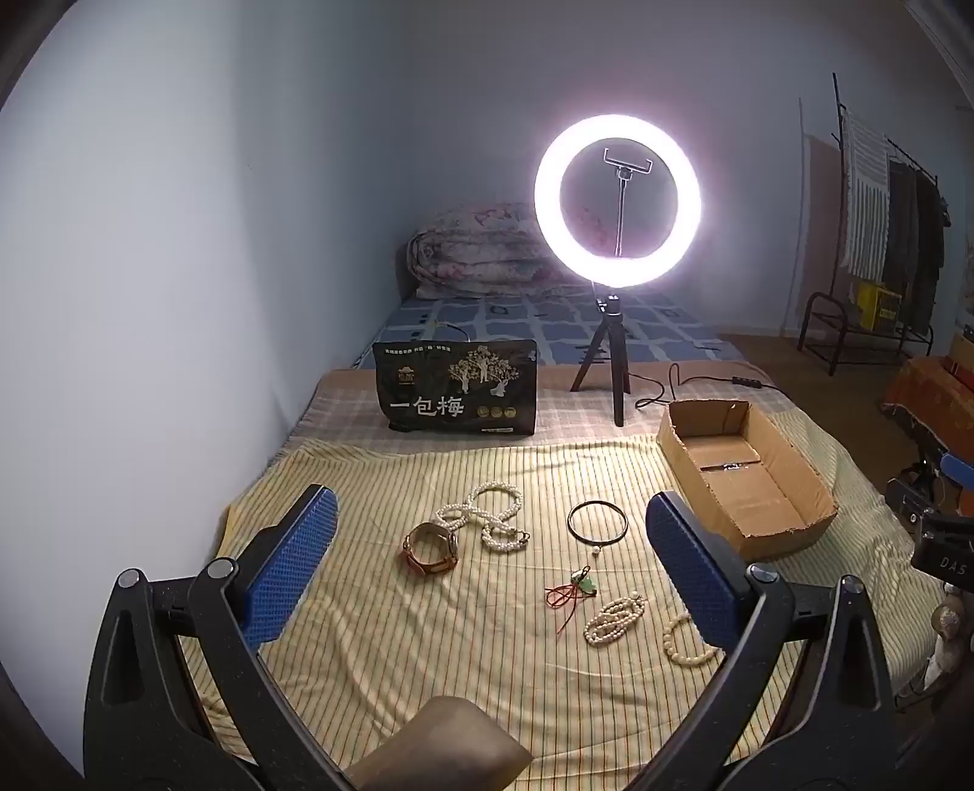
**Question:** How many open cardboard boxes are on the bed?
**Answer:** There is one open cardboard box on the bed.

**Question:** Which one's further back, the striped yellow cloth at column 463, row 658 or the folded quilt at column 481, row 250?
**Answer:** The folded quilt.

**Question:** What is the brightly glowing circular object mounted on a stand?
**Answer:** A ring light

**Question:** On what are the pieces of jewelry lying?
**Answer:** The pieces of jewelry are lying on a yellow striped cloth.

